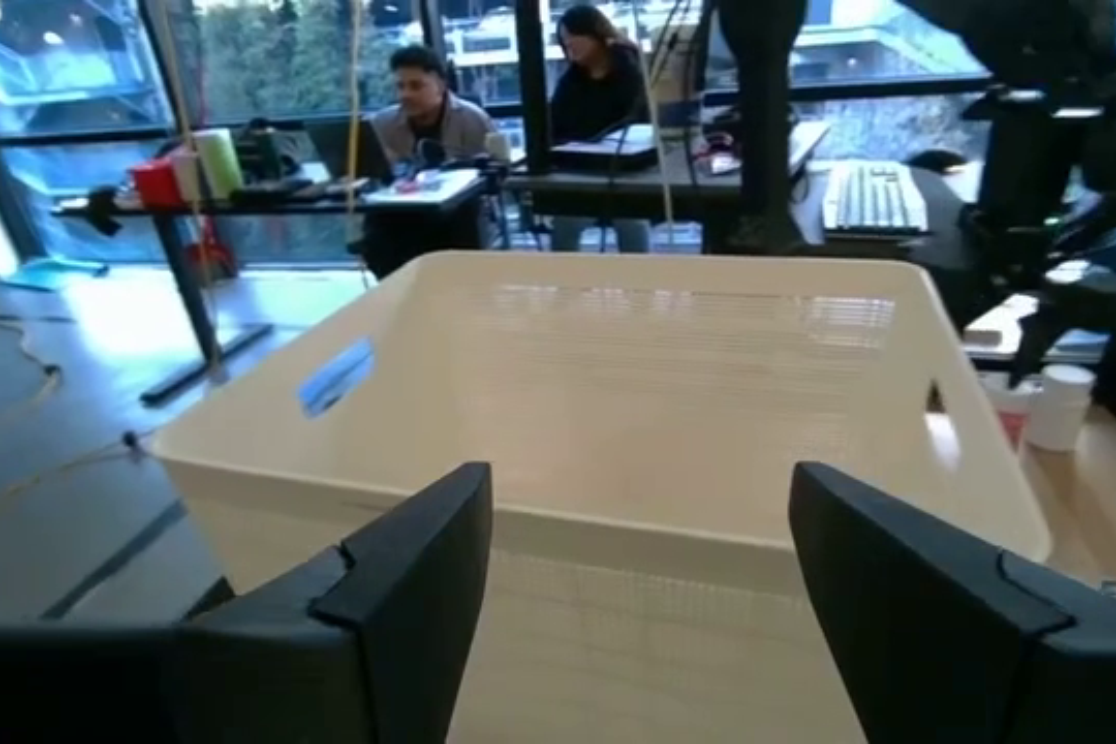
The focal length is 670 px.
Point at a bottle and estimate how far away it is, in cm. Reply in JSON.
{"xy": [1059, 412], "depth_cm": 58.5}
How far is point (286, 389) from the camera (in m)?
0.38
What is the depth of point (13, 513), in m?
2.05
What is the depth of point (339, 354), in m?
0.42
